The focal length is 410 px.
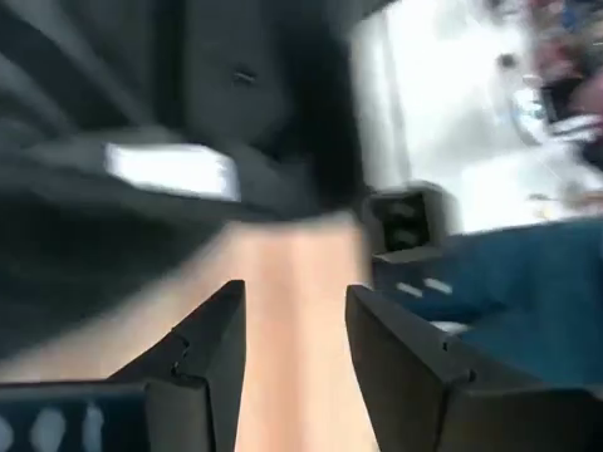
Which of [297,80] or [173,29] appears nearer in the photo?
[173,29]

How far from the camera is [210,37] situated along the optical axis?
22.8 centimetres

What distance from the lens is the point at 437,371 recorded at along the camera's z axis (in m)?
0.065

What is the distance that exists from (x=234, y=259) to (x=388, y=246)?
0.381ft

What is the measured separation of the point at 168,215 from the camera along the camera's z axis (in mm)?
181

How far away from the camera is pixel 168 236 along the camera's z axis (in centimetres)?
17.8

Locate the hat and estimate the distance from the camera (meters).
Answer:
(9, 215), 0.131 meters

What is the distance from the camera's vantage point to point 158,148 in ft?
0.607

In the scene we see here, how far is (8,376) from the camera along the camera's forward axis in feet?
0.395

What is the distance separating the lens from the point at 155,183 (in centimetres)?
17.9

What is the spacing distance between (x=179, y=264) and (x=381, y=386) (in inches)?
4.69

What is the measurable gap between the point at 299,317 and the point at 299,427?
5.7 cm

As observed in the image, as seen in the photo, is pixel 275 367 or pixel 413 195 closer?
pixel 275 367

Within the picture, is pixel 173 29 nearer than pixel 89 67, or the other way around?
pixel 89 67

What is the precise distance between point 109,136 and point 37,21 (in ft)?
0.172

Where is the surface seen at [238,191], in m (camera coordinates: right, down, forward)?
(-0.034, -0.018, 0.216)

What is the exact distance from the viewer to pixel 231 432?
0.084 metres

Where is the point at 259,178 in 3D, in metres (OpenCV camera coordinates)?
(-0.024, -0.027, 0.231)
